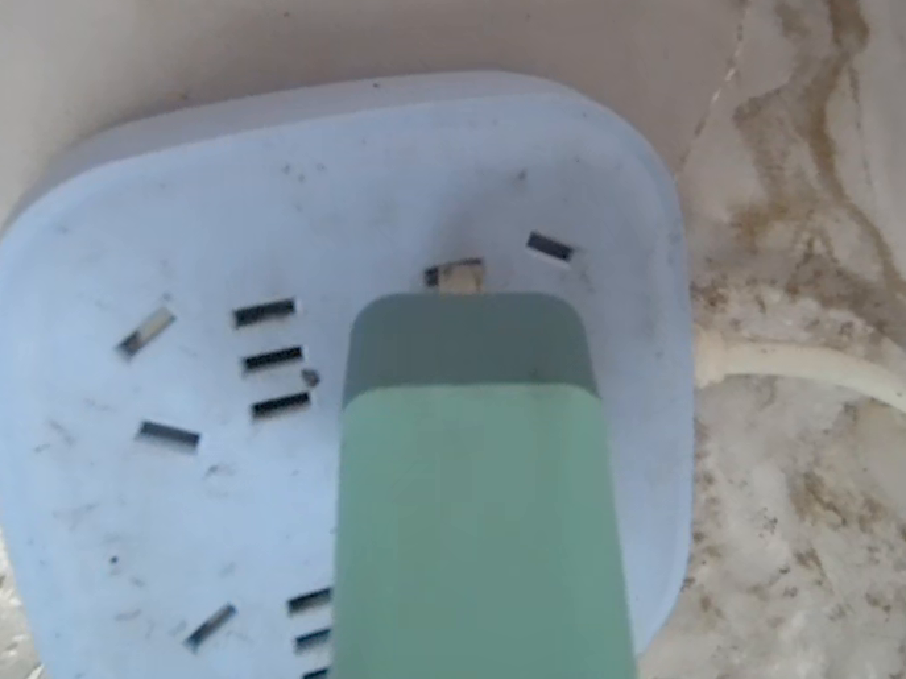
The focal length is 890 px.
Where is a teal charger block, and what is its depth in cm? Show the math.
Location: (480, 675)
Opposite edges: (333, 602), (621, 566)
Apparent span = sqrt((621 - 333)^2 + (602 - 566)^2) = 290 px
Physical span ≈ 2.6 cm
Depth = focal length * physical span / apparent span = 890 * 2.6 / 290 = 8.0 cm
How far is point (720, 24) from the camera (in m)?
0.155
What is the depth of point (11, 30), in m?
0.122
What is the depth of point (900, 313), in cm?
18.4
